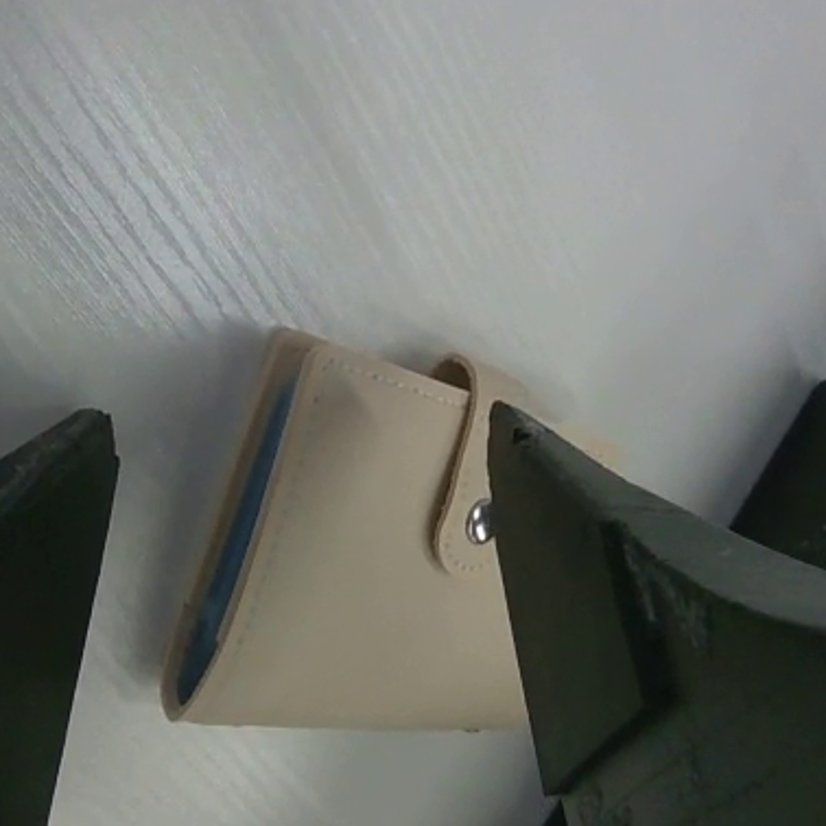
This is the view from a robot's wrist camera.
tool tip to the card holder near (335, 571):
1.3 inches
